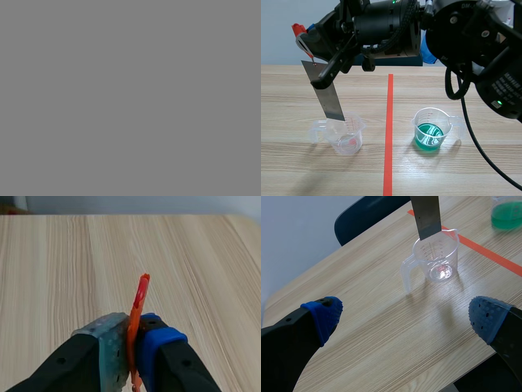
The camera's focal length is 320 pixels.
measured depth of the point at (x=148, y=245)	63.6 cm.
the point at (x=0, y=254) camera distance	58.4 cm.
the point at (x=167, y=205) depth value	81.0 cm.
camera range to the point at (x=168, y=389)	9.0 cm.
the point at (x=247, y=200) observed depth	72.0 cm.
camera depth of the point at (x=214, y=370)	44.5 cm.
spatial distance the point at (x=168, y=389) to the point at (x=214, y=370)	38.1 cm.
